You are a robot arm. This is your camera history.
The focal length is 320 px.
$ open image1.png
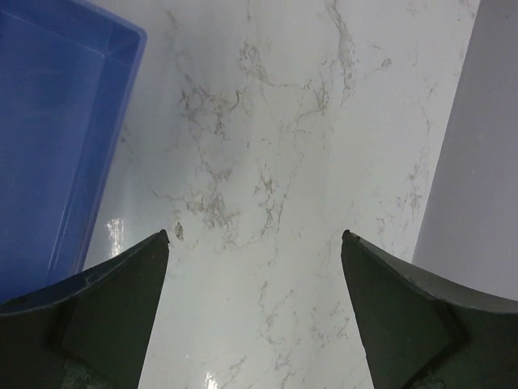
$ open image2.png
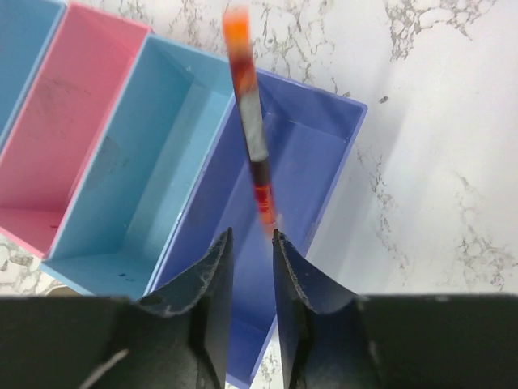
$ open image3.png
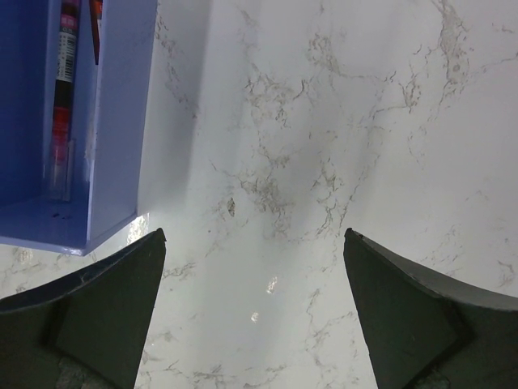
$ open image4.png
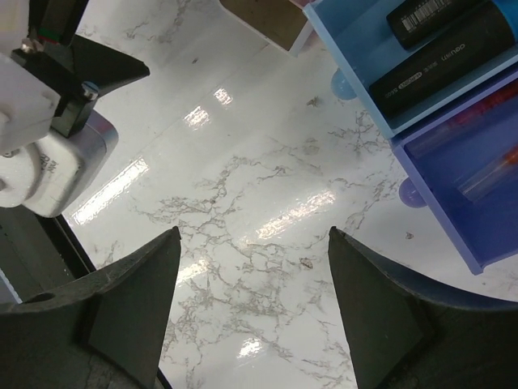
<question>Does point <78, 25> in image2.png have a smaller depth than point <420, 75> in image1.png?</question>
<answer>Yes</answer>
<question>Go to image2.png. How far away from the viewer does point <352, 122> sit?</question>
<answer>About 7.9 inches</answer>
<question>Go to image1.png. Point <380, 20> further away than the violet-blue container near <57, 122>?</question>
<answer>Yes</answer>
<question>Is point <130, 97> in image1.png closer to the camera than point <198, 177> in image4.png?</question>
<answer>Yes</answer>
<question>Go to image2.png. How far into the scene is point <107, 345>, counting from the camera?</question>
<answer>About 1.4 inches</answer>
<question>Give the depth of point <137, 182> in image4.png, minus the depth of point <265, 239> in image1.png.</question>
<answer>2.2 inches</answer>
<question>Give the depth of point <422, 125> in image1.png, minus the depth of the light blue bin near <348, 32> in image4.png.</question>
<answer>4.1 inches</answer>
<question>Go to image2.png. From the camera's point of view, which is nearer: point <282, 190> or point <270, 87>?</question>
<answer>Point <270, 87></answer>
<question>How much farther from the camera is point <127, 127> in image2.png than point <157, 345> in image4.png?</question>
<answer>4.0 inches</answer>
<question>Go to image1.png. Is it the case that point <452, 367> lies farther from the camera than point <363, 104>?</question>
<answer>No</answer>
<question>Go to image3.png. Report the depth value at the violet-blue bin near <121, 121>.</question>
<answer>About 7.1 inches</answer>
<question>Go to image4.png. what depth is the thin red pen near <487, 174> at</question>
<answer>About 7.8 inches</answer>
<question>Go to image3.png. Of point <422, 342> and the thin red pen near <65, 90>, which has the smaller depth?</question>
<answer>Point <422, 342></answer>
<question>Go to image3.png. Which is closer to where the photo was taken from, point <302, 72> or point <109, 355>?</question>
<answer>Point <109, 355></answer>
